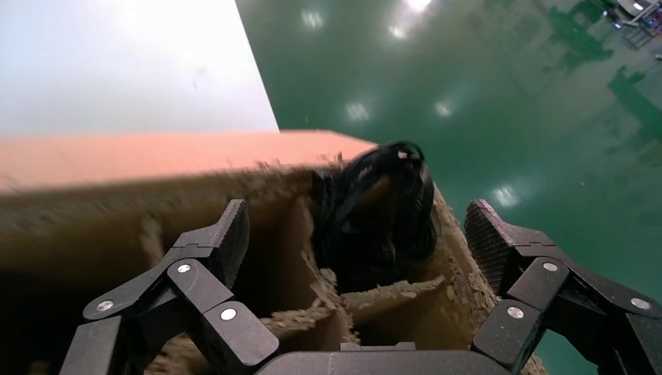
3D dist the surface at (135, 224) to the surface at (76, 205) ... 30 millimetres
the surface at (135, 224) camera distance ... 191 millimetres
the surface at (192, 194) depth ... 199 millimetres
